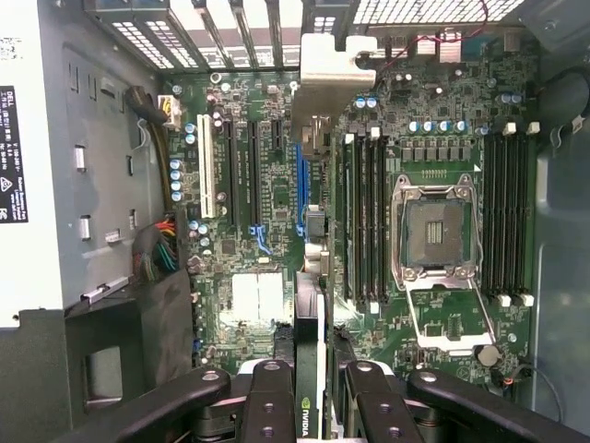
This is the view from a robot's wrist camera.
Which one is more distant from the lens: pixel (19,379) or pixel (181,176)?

pixel (181,176)

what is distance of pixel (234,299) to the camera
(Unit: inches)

12.7

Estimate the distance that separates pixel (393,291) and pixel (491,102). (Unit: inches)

7.3

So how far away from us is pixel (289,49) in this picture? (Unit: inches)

10.6

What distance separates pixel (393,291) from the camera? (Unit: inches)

12.8

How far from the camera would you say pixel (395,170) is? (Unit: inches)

12.5

